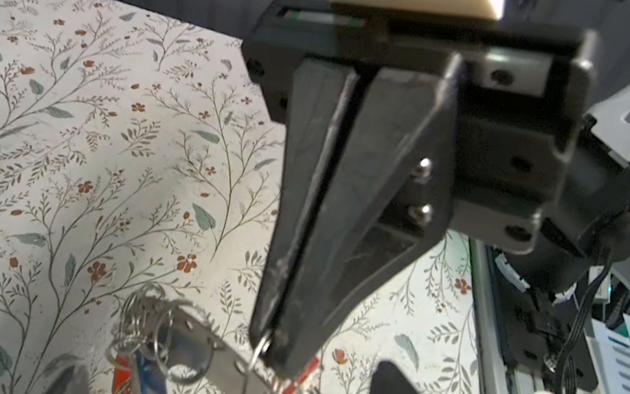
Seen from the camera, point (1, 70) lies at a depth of 488 millimetres.
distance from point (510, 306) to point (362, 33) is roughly 374 millimetres
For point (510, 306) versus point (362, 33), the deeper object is point (510, 306).
